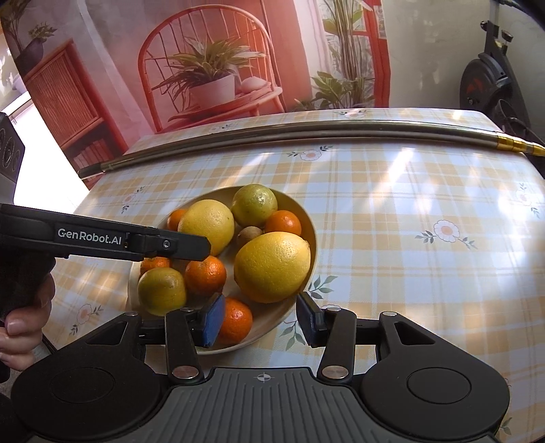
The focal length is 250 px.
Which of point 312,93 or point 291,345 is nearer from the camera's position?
point 291,345

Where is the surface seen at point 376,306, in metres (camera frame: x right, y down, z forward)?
(0.095, 0.056, 0.190)

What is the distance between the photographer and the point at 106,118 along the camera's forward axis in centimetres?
59.3

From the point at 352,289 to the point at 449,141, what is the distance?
0.308 metres

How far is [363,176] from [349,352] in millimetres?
276

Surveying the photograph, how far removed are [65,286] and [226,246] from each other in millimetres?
282

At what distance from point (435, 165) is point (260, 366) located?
12.81 inches

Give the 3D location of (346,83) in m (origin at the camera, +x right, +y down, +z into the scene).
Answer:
(0.315, -0.573, 0.774)

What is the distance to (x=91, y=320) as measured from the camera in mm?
252

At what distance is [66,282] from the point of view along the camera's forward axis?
0.312m

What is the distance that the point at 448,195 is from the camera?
0.788 feet

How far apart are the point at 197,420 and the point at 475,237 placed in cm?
28.5

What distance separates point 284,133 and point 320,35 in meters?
0.581

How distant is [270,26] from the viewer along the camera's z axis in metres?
0.568

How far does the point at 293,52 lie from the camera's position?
656 mm

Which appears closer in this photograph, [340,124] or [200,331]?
[200,331]

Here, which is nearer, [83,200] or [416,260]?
[416,260]

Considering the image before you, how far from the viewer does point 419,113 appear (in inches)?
15.11

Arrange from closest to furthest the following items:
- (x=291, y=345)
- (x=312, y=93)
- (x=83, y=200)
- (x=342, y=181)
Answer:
(x=291, y=345)
(x=342, y=181)
(x=83, y=200)
(x=312, y=93)

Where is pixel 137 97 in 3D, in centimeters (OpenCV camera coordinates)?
(-36.3, -41.5, 59.9)

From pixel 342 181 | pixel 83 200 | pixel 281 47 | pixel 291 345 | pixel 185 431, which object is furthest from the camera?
pixel 281 47

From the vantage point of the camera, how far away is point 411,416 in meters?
0.038

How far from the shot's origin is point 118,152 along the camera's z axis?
67.8 centimetres
